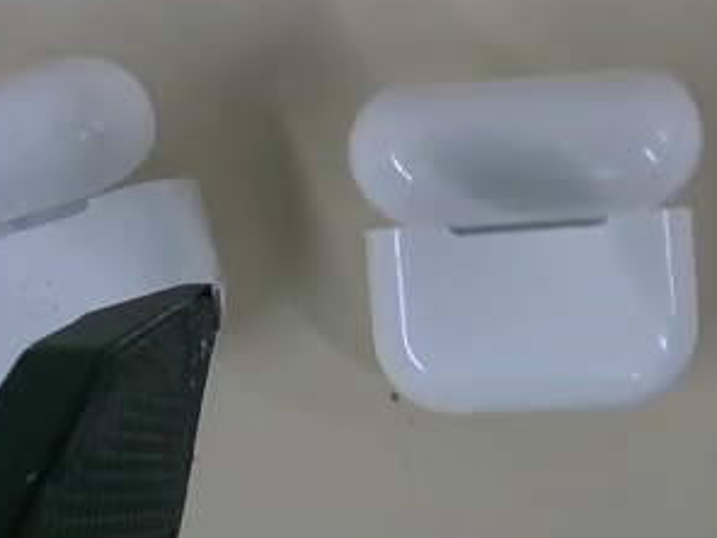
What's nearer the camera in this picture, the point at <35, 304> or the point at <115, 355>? the point at <115, 355>
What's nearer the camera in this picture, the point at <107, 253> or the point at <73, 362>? the point at <73, 362>
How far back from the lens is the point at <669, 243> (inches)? 4.8 inches
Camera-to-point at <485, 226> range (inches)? 5.0 inches
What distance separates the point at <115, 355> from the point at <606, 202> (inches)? 2.7 inches
